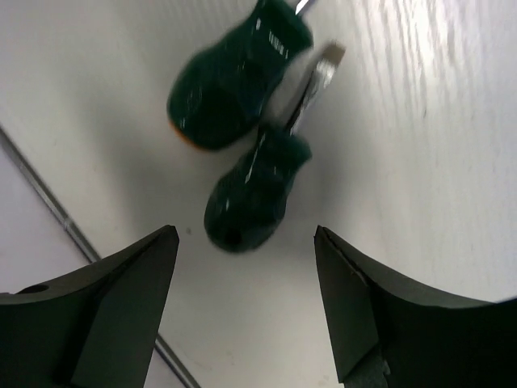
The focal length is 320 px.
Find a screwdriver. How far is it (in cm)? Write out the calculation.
Position in the image: (221, 92)
Opposite edges: (215, 45), (275, 87)
Size in pixels = sqrt((275 - 215)**2 + (87 - 45)**2) = 73 px
True size ~ 2.5 cm
Distance from the camera = focal length * true size / size in pixels = 320 * 2.5 / 73 = 11.0 cm
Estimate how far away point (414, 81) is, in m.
0.125
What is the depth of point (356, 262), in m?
0.100
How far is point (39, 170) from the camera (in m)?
0.175
